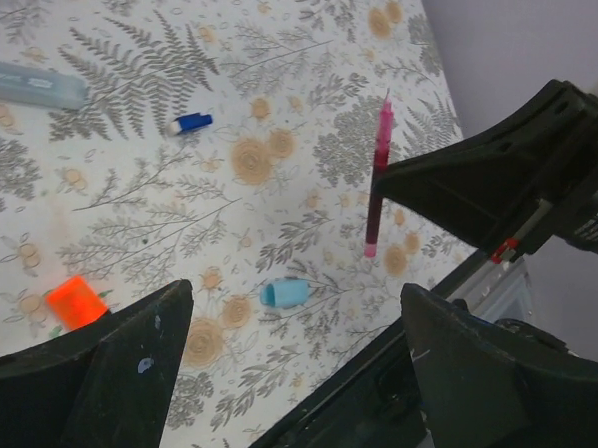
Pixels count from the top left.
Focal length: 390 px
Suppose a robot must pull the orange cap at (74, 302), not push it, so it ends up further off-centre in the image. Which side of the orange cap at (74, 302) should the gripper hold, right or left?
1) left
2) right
1) left
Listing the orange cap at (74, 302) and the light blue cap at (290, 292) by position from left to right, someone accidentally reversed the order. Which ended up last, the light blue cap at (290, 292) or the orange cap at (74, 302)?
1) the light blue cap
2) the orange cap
2) the orange cap
